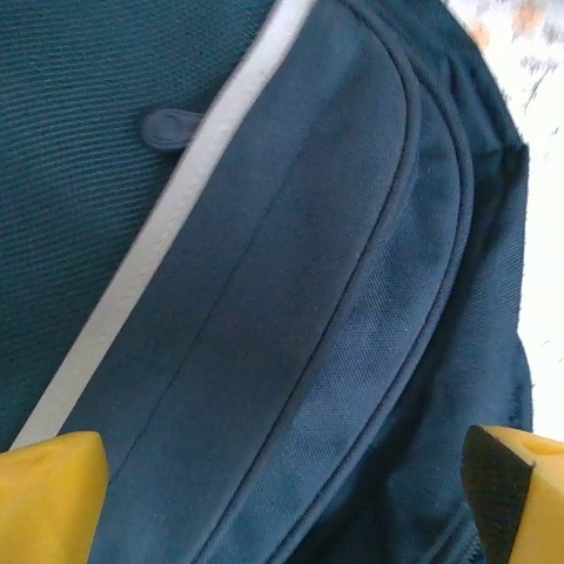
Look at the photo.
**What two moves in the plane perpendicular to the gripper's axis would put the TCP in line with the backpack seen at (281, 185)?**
left by 1 millimetre, up by 39 millimetres

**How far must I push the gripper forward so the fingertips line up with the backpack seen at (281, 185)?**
approximately 62 millimetres

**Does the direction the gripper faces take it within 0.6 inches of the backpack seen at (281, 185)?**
no

